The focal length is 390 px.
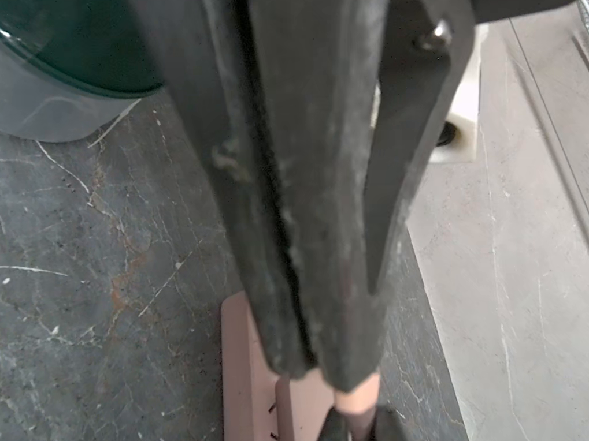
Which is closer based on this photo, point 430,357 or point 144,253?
point 144,253

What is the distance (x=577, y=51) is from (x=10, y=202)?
576 mm

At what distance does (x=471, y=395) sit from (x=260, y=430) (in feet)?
1.30

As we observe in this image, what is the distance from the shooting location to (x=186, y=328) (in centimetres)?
23.6

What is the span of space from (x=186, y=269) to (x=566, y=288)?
44.5 centimetres

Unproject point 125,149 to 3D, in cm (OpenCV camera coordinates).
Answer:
(-9.3, -3.9, 24.3)

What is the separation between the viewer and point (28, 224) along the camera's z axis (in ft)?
0.65

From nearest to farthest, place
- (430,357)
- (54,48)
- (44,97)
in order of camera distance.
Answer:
(54,48)
(44,97)
(430,357)

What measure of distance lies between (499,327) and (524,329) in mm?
31

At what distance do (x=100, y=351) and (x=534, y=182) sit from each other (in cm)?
48.8

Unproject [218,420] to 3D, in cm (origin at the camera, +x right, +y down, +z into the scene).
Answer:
(-3.9, 10.3, 23.3)

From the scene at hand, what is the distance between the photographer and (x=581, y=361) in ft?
1.39

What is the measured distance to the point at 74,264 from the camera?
206 millimetres

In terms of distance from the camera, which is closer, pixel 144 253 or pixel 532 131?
pixel 144 253

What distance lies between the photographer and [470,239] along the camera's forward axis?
0.51 metres

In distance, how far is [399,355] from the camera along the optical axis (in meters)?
0.40

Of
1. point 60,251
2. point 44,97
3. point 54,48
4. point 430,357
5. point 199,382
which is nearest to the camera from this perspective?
point 54,48

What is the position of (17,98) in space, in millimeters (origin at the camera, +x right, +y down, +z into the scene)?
(-109, -47, 180)

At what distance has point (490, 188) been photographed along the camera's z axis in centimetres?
49.3

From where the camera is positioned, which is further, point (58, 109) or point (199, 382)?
point (199, 382)

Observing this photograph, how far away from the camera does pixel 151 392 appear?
8.36 inches

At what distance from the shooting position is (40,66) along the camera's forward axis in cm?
16.0

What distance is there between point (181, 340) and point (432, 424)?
0.30 meters
